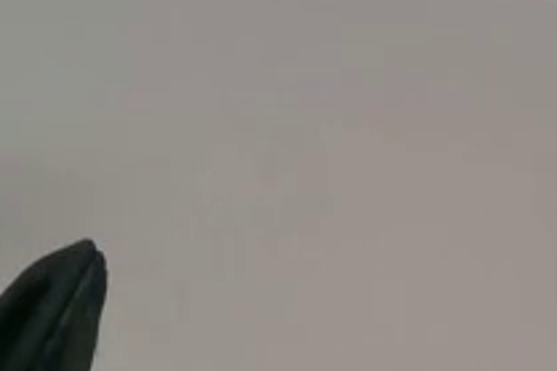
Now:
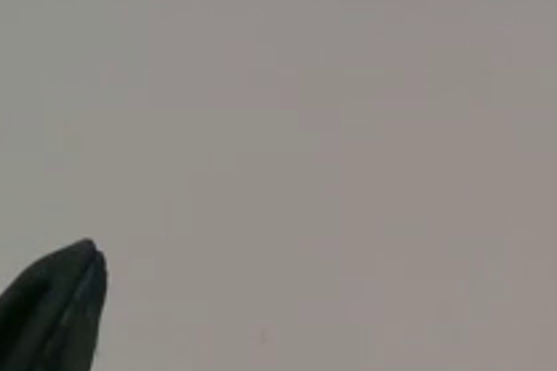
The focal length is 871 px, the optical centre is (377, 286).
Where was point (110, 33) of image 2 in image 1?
[41, 24]
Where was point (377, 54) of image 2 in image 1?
[298, 55]
